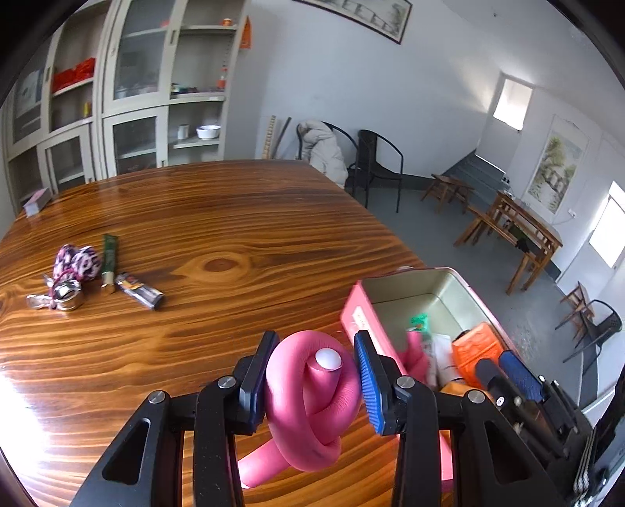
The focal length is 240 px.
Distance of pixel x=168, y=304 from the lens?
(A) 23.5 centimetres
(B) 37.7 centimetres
A
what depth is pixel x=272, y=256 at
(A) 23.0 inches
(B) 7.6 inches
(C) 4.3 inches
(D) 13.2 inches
D
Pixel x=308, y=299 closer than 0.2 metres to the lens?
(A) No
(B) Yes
A
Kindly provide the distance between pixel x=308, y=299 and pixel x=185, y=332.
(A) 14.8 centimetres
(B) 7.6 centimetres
A
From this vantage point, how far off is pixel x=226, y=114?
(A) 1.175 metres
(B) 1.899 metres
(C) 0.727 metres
A
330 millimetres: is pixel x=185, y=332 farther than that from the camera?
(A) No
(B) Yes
A
